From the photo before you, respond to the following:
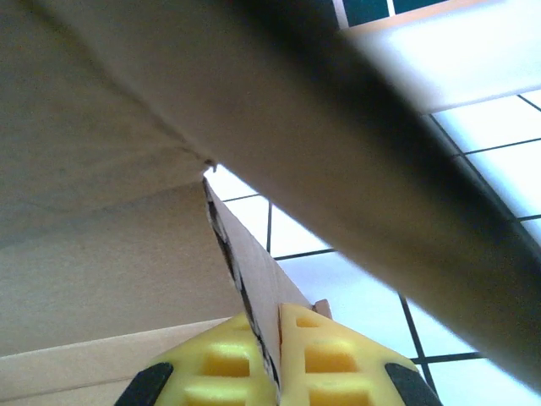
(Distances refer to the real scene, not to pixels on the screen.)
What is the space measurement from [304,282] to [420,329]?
8.8 centimetres

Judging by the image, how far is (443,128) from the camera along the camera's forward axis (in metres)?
0.38

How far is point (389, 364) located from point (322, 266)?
0.21 meters

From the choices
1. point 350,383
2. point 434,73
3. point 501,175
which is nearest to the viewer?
point 350,383

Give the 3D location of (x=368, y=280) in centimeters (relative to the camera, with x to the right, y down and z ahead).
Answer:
(7.4, 5.6, 25.1)

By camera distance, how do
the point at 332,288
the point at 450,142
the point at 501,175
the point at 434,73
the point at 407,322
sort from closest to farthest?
the point at 407,322, the point at 332,288, the point at 501,175, the point at 450,142, the point at 434,73

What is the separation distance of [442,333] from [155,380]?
20.1 centimetres

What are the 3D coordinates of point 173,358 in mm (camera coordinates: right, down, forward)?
(-19, 30, 66)

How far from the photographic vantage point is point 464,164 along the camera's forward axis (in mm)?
321

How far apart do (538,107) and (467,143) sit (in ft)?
0.32

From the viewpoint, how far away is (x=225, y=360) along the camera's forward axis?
0.07 meters

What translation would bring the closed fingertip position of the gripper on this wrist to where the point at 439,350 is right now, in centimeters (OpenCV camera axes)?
(10.0, 5.3, 10.7)

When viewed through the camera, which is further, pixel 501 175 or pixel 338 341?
pixel 501 175

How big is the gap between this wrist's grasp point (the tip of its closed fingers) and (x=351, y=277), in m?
0.17

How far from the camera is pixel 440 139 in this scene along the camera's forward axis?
0.36 metres

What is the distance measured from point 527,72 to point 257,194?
1.207 feet

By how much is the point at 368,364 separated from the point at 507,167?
319 millimetres

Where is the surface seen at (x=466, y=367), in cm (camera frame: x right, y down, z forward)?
(11.2, 9.2, 18.9)

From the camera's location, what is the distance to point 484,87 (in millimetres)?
421

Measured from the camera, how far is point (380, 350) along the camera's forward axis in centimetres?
6.8

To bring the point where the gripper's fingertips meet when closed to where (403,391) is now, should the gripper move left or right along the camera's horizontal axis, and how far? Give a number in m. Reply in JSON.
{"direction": "right", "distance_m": 0.020}

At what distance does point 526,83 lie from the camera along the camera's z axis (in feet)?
1.36

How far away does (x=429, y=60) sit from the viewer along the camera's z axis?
1.337 ft

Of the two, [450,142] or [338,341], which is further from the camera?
[450,142]

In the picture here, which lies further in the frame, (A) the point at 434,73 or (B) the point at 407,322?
(A) the point at 434,73

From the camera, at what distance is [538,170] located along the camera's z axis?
11.41 inches

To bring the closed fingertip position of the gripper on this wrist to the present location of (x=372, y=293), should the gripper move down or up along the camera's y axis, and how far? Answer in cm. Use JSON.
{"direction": "down", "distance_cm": 2.8}
